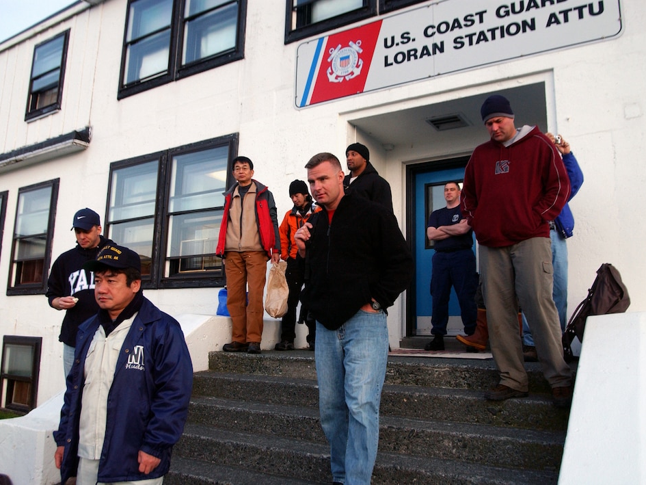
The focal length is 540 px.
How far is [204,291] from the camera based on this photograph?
706 cm

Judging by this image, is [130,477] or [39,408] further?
[39,408]

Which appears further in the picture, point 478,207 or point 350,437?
point 478,207

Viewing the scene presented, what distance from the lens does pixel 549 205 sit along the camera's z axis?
140 inches

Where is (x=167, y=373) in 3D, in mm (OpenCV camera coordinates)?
(-694, 584, 2417)

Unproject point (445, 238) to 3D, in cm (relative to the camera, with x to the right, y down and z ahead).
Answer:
(123, -4, 541)

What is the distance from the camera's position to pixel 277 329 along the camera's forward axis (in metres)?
6.10

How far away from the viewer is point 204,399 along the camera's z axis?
472cm

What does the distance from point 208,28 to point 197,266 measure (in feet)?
11.5

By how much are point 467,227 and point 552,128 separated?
1.20 metres

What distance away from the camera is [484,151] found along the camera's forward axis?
3.85 metres

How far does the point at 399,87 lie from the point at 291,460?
408cm

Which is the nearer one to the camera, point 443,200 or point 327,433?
point 327,433

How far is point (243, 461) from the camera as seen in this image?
12.2 feet

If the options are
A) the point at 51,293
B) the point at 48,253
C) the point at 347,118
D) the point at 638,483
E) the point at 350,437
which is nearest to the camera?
the point at 638,483

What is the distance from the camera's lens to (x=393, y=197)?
674cm

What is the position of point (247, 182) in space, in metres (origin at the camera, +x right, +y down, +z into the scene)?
(-0.80, -0.63, 5.67)

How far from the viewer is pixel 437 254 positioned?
5.55m

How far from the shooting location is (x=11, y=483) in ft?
14.0

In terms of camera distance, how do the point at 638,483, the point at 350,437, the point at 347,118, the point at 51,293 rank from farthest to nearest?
the point at 347,118, the point at 51,293, the point at 350,437, the point at 638,483

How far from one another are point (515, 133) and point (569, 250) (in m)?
1.49

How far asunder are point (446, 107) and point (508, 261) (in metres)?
2.69

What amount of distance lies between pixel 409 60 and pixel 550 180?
2854 millimetres
